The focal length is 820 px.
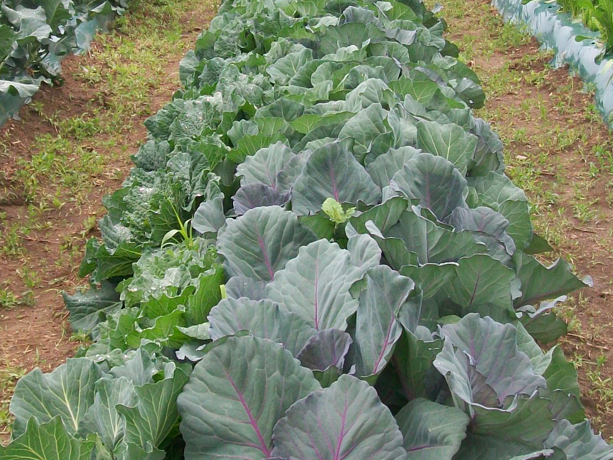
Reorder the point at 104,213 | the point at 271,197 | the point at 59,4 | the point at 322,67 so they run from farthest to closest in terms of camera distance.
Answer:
the point at 59,4, the point at 104,213, the point at 322,67, the point at 271,197

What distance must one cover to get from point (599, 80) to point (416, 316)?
4105mm

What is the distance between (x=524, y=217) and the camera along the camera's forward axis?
115 inches

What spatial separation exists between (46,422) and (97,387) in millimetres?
271

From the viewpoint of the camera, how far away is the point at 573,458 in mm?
2288

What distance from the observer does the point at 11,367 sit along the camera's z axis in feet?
11.1

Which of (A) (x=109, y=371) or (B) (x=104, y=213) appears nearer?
(A) (x=109, y=371)

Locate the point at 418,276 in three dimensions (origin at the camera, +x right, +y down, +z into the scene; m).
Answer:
(0.31, 0.13, 2.40)

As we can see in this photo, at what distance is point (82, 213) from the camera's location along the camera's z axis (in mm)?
4658

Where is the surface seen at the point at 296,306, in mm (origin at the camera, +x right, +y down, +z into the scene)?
(-30, 209, 2333)

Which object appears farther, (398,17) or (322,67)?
(398,17)

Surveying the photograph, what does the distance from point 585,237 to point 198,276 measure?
2.57 m

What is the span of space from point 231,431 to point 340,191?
107cm

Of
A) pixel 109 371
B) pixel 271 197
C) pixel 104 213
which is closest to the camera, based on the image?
pixel 109 371

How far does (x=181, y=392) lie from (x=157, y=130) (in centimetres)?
217

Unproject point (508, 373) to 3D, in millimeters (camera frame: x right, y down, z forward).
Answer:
(512, 360, 2188)

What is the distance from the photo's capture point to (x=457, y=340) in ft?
7.09

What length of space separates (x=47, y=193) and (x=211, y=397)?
123 inches

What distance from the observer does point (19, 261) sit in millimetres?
4177

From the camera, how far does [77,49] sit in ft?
20.9

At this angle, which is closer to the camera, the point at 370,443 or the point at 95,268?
the point at 370,443

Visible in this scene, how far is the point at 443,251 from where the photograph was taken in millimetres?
2609

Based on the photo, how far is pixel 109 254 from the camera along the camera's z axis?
10.8ft
